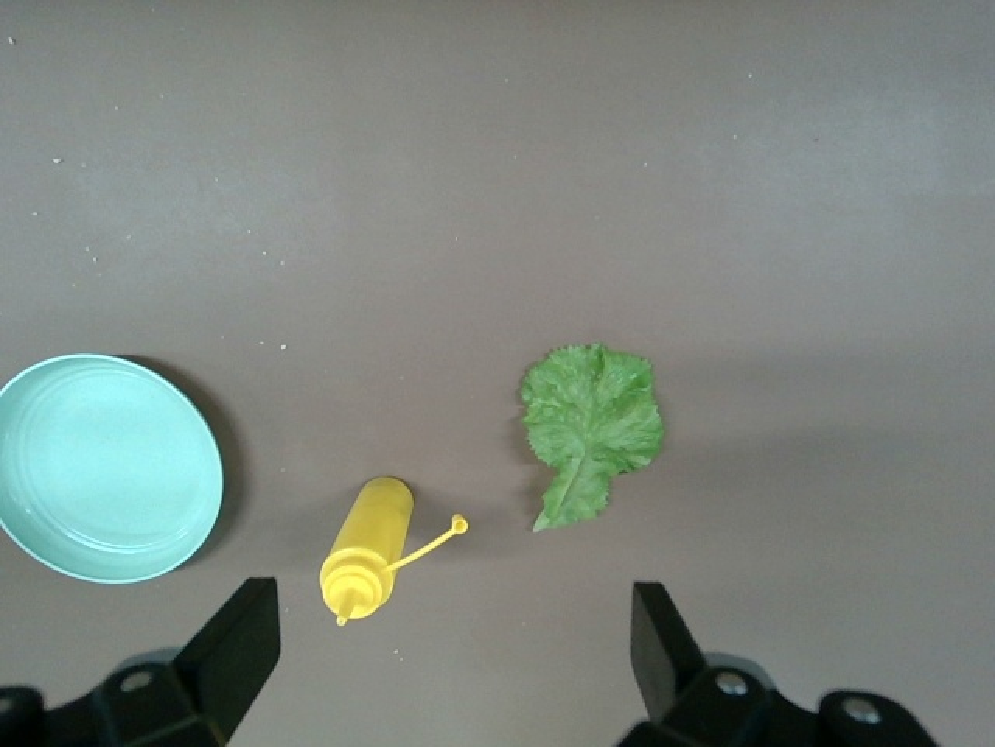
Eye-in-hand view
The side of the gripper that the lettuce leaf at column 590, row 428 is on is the right.
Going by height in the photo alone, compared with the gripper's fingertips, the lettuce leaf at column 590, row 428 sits higher.
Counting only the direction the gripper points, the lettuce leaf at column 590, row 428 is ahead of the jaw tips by 0.335m.
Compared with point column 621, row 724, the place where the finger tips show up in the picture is higher.
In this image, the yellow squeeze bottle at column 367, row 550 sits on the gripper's left.
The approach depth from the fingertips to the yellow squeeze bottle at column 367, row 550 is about 0.220m.
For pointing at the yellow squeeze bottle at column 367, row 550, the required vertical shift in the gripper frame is down.
